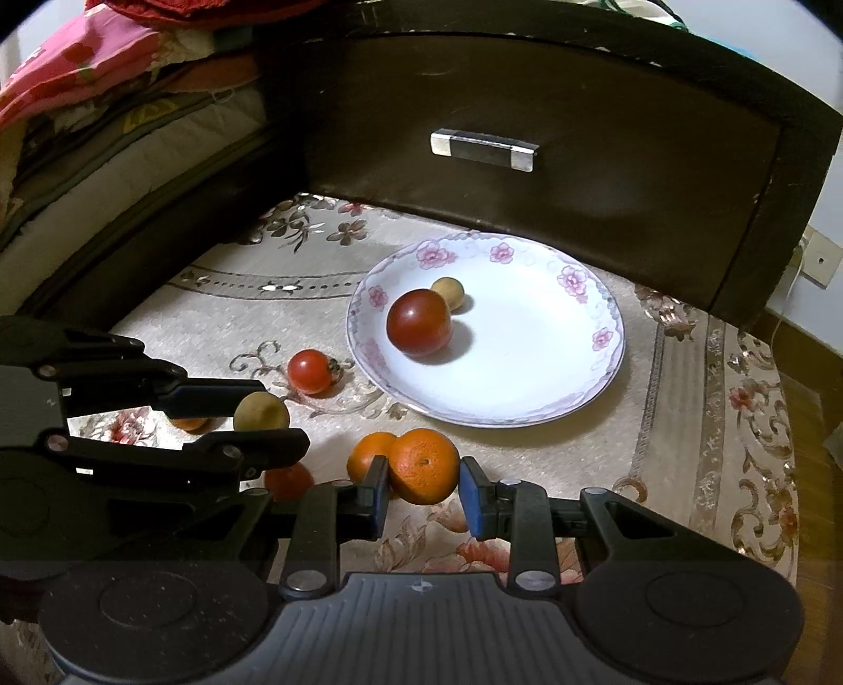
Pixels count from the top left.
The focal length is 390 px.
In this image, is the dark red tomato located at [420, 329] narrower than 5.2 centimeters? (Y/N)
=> Y.
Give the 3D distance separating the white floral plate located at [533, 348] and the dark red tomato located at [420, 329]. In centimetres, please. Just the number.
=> 7.9
